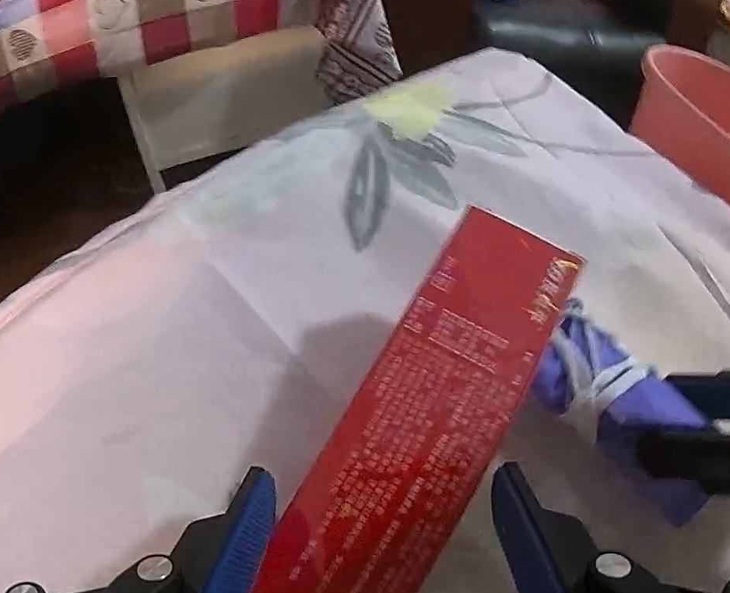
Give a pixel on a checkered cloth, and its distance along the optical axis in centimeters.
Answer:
[80, 22], 54.9 centimeters

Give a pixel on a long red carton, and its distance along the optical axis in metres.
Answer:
(415, 434), 0.120 metres

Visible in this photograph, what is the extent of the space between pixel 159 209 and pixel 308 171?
0.232 feet

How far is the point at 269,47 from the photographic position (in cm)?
76.7

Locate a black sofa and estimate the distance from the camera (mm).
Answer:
(555, 22), 799 mm

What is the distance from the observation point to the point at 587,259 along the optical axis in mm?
209

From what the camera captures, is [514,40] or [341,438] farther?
[514,40]

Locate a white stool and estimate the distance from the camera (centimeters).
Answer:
[228, 92], 82.2 centimeters

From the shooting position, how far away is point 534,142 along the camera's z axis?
257mm

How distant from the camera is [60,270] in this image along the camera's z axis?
178mm

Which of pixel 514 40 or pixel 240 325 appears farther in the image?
pixel 514 40

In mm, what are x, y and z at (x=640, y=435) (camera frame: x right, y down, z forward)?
(88, 42, 131)

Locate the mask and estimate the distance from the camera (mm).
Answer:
(586, 387), 146 mm

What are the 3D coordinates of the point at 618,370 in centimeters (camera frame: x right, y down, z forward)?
(8.6, 2.3, 14.6)

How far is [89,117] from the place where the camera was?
1152mm

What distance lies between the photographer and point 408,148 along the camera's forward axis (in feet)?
0.761

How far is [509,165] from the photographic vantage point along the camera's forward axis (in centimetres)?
23.7

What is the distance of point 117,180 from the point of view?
1.005m

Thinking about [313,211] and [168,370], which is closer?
[168,370]

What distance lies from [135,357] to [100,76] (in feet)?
2.284

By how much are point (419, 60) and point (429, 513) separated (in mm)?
839

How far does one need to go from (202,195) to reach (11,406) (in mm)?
123
